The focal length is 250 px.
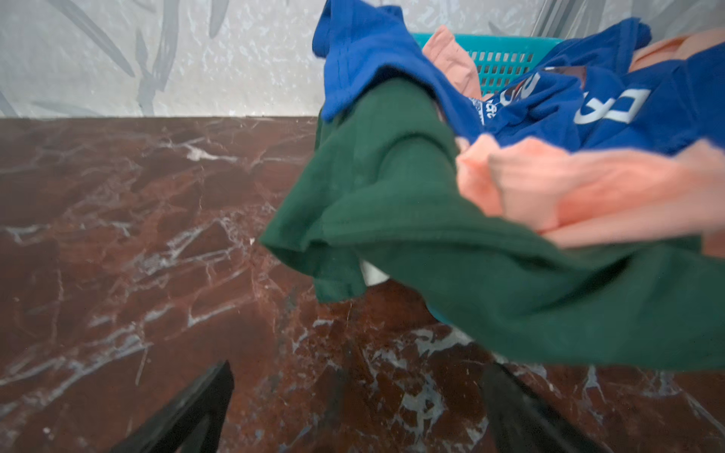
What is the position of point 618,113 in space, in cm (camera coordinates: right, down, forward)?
(20.7, -8.4, 19.9)

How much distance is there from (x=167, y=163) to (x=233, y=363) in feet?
0.832

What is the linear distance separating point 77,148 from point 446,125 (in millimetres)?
439

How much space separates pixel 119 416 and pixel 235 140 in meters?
0.291

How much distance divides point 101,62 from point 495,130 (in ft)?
1.732

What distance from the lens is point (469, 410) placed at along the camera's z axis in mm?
153

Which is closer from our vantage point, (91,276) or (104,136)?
(91,276)

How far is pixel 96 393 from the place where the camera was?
0.498 ft

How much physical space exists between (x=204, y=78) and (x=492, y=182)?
44.8 cm

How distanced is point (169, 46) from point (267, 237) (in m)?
0.403

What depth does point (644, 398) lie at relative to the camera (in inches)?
6.32

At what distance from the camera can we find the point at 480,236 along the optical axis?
0.078 metres

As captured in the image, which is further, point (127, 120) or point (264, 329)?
point (127, 120)

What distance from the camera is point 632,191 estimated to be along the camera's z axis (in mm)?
92

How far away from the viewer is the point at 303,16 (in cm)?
35.4

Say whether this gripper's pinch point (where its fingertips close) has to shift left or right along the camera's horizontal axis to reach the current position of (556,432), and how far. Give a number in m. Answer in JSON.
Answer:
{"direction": "right", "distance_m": 0.050}

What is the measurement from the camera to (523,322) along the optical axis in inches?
2.86

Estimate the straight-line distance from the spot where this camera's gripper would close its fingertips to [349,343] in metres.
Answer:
0.086

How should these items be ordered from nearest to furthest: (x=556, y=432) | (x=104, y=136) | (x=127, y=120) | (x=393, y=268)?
(x=556, y=432) → (x=393, y=268) → (x=104, y=136) → (x=127, y=120)

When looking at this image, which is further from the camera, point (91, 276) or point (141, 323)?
point (91, 276)

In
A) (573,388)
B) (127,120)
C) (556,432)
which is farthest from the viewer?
(127,120)

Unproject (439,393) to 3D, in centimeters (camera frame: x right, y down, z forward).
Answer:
(5.3, 9.6, 15.8)

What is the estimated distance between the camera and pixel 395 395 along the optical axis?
0.515 ft

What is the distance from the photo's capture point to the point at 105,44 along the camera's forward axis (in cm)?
35.4

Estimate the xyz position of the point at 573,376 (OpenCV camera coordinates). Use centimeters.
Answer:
(14.5, 9.1, 16.8)

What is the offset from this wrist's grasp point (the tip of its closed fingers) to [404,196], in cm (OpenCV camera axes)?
(2.0, -6.1, 0.0)

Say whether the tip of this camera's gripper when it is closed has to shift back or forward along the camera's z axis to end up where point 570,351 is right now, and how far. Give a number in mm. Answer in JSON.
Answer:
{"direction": "back", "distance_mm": 25}
